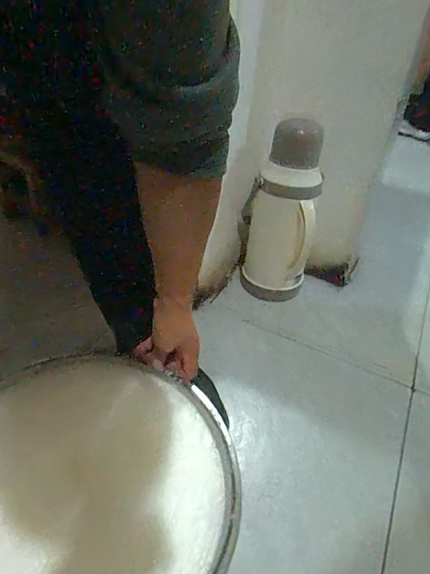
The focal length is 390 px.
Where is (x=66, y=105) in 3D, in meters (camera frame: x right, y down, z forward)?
(-0.239, -0.293, 0.637)

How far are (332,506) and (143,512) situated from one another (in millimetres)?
291

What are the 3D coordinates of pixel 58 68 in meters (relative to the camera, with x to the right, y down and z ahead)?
(-0.245, -0.342, 0.617)

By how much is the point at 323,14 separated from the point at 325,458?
80.8 cm

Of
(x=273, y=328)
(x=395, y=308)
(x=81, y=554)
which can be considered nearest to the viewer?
(x=81, y=554)

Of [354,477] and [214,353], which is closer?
[354,477]

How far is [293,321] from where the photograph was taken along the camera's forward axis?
0.94 meters

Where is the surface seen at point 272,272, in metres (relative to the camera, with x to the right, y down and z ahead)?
(0.137, -0.034, 0.940)

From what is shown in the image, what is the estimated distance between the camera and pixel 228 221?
37.71 inches

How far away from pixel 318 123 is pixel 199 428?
61.6cm

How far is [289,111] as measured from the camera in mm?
808

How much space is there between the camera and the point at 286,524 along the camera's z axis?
0.55m

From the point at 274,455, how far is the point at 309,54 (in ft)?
2.45

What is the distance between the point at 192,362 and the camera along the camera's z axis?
1.905ft

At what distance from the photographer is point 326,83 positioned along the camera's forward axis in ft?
2.52

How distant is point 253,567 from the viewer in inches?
20.02

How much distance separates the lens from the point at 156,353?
1.959 ft

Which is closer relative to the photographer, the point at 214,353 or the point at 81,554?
the point at 81,554

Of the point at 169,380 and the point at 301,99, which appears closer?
the point at 169,380

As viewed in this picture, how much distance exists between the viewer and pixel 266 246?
92.0 cm

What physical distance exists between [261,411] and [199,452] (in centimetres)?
22.4

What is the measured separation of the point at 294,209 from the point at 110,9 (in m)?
0.48

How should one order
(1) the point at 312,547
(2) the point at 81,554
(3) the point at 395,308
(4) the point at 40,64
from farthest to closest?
(3) the point at 395,308, (4) the point at 40,64, (1) the point at 312,547, (2) the point at 81,554
